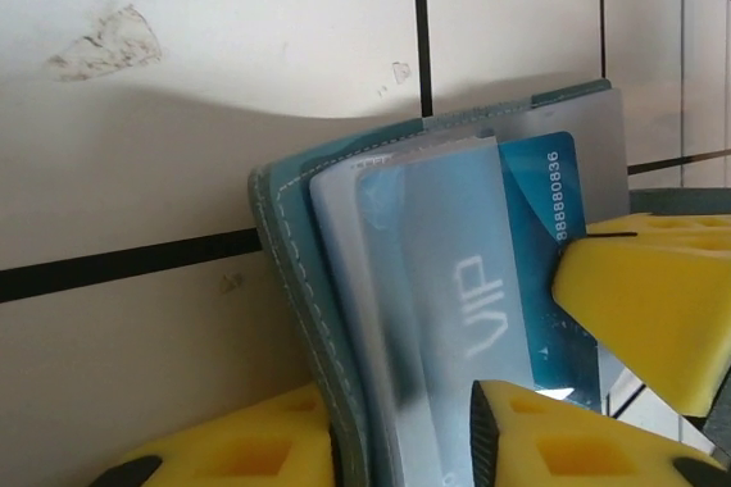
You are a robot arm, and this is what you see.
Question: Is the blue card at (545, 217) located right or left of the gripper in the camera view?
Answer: Right.

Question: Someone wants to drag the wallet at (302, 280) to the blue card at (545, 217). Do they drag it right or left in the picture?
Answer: Right.

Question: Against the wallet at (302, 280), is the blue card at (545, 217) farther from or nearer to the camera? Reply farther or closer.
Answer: Farther.

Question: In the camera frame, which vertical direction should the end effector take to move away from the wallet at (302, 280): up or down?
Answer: Down.

